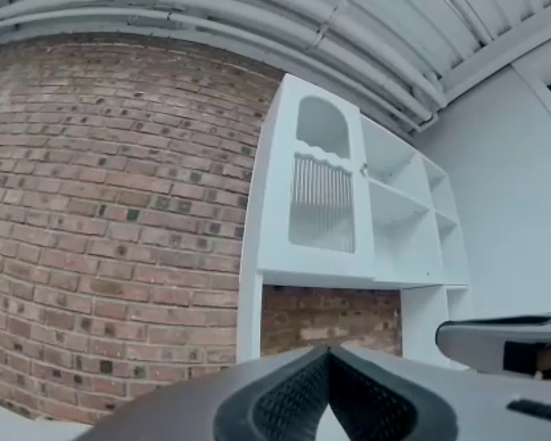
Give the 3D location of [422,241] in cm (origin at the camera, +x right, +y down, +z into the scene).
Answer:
(61.9, 7.2, 69.8)

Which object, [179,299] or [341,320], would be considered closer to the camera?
[179,299]

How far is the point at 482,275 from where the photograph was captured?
2.494 ft

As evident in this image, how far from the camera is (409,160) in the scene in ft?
2.821

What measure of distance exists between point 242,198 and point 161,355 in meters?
0.589

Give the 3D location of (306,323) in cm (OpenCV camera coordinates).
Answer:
(10.1, 38.1, 67.8)

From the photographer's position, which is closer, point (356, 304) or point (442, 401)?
point (442, 401)

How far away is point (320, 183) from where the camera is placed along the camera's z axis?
573mm

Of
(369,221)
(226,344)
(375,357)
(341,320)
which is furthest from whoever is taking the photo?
(341,320)

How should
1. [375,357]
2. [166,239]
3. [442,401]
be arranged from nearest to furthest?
[442,401] → [375,357] → [166,239]

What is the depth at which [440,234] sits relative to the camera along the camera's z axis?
834 millimetres

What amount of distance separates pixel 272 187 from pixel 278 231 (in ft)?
0.329

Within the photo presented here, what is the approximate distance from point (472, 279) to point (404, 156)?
89.4 cm

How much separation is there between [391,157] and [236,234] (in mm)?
806

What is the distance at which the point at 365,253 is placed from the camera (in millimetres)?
468

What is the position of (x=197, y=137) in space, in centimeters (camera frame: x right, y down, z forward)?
(-32.2, -33.5, 81.3)

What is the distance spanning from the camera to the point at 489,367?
52 millimetres

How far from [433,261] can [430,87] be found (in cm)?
121.0

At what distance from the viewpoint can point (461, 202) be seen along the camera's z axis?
1018 millimetres

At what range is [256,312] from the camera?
0.351 m

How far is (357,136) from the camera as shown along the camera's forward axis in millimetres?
634

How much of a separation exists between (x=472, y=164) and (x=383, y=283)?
1.264 m

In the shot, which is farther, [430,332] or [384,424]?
[430,332]
